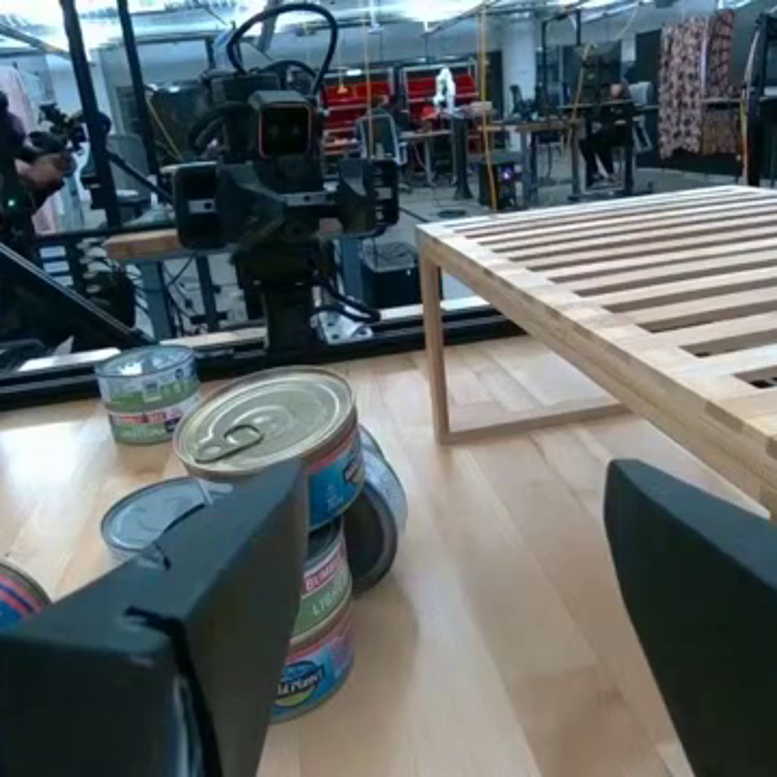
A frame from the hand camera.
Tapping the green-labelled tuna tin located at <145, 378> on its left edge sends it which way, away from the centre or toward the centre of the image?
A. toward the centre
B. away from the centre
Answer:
A
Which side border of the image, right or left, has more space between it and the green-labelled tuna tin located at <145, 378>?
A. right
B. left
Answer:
A
